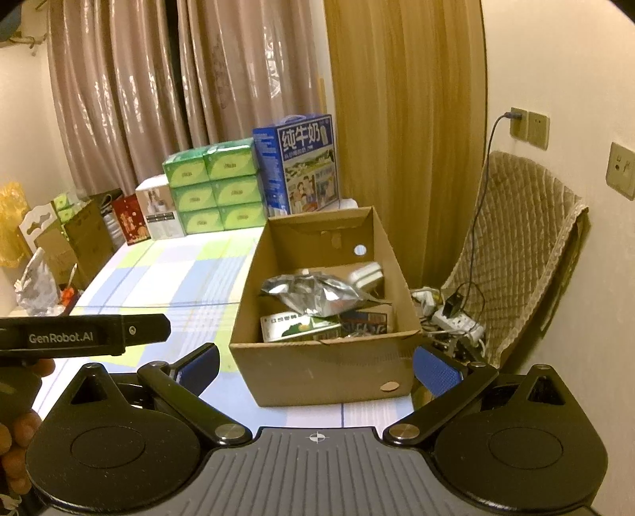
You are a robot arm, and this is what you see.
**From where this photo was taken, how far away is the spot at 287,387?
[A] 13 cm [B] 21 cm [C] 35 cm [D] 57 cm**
[C] 35 cm

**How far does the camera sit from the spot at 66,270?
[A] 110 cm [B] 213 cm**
[A] 110 cm

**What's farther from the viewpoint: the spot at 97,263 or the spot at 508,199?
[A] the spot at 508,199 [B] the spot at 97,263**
[B] the spot at 97,263

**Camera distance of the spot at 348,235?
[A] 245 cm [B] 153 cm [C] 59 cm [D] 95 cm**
[C] 59 cm

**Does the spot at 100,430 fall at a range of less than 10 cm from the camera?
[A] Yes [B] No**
[A] Yes

